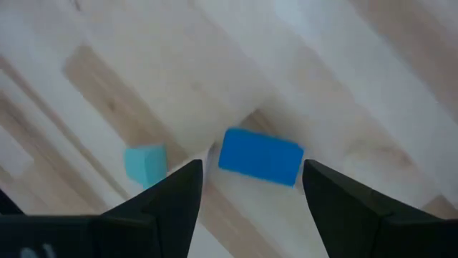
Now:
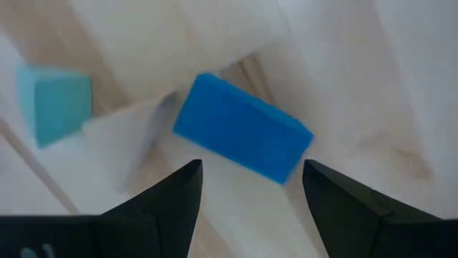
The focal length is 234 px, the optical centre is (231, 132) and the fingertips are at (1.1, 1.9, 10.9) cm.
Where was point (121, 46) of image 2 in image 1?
[178, 124]
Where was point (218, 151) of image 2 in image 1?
[248, 173]
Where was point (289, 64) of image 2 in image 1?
[282, 110]
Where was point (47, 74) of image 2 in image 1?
[140, 149]
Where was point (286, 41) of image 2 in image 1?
[275, 97]
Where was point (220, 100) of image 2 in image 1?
[242, 142]
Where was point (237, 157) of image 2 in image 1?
[260, 173]
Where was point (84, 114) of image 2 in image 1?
[163, 170]
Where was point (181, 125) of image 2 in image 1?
[222, 161]
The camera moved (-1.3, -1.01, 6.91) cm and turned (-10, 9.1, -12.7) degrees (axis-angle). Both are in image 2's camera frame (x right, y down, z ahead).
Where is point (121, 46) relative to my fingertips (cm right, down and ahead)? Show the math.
Same point in image 1: (178, 124)
Lens distortion: small, but the shift is too small to rely on once the turn is undone
Estimated depth ≈ 12.5 cm
Right of the camera = (x - centre x) × depth / focal length = (121 - 231) × 12.5 / 234 = -5.9 cm
Down from the camera = (y - centre y) × depth / focal length = (46 - 132) × 12.5 / 234 = -4.6 cm
Offset = (right, down, depth) - fingertips = (-5.9, -4.6, 12.5) - (1.1, 1.9, 10.9) = (-7.0, -6.5, 1.6) cm
Would the fingertips close on that exact spot? no
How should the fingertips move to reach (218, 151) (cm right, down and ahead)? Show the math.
Same point in image 1: (248, 173)
Lens distortion: small
Corrected for the turn = (248, 173) rotated by (10, -9.1, 12.7) degrees = (206, 131)
Parallax in y = 131 - 151 = -20 px
Pixels from centre = 131 - 132 = -1 px
Depth = (focal length × move down - pixels from centre × move ahead) / parallax = (234 × (-1.01) - (-1) × 6.91) / (-20) = (-236.34 - (-6.91)) / (-20) = -229.43 / (-20) = 11.5 cm
Right of the camera = (x - centre x) × depth / focal length = (218 - 231) × 11.5 / 234 = -0.6 cm
Down from the camera = (y - centre y) × depth / focal length = (151 - 132) × 11.5 / 234 = 0.9 cm
Offset = (right, down, depth) - fingertips = (-0.6, 0.9, 11.5) - (1.1, 1.9, 10.9) = (-1.7, -1.0, 0.6) cm
Would the fingertips close on that exact spot? maybe
